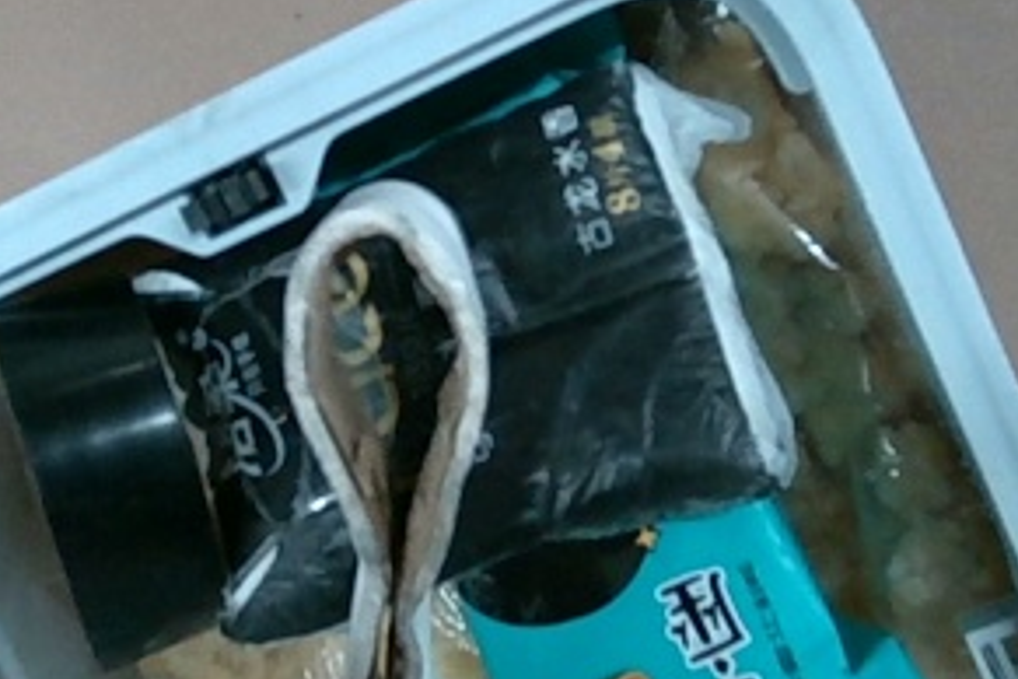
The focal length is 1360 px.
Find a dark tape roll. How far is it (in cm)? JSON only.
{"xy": [110, 456], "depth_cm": 16.9}
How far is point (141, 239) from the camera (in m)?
0.16
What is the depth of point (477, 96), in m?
0.16
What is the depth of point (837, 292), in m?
0.18
